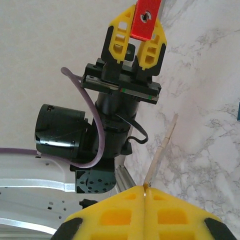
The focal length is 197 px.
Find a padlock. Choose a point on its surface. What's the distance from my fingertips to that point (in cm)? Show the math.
Where the fingertips would meet: pixel (144, 197), depth ≈ 9.3 cm
Padlock: pixel (150, 10), depth ≈ 18.4 cm
Forward = object depth - fingertip depth = 18.4 - 9.3 = 9.1 cm
Right of the fingertips ≈ 0.7 cm
Down from the fingertips ≈ -14.1 cm
Total distance = sqrt(forward^2 + right^2 + down^2) = sqrt(9.1^2 + 0.7^2 + (-14.1)^2) = 16.8 cm
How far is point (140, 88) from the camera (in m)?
0.234
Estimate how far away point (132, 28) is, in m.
0.188
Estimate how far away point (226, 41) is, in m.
0.311
